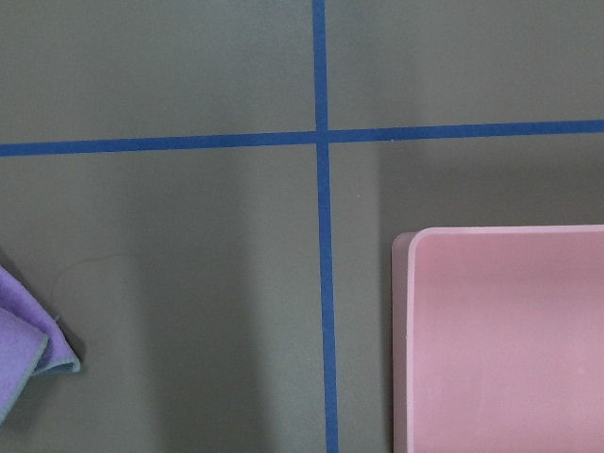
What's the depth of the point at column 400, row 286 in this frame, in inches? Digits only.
11.6
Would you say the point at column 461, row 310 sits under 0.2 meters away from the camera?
No.
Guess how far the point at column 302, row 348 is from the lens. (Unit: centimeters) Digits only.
36.3
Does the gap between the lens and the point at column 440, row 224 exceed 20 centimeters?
Yes.
